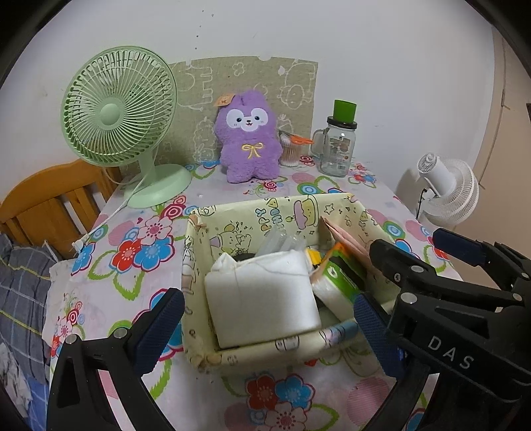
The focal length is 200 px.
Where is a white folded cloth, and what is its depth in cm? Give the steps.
Position in the image: (262, 294)
Opposite edges: (208, 305), (310, 283)
Apparent size = √((310 − 208)² + (305 − 283)²) = 104 px
Actual size ≈ 8.4 cm
Distance from the camera = focal length × actual size / apparent size = 200 × 8.4 / 104 = 16.2 cm
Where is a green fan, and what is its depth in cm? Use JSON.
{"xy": [119, 109], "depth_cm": 20.0}
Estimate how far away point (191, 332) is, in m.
0.12
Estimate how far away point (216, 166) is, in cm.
49.4
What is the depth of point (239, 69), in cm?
37.0
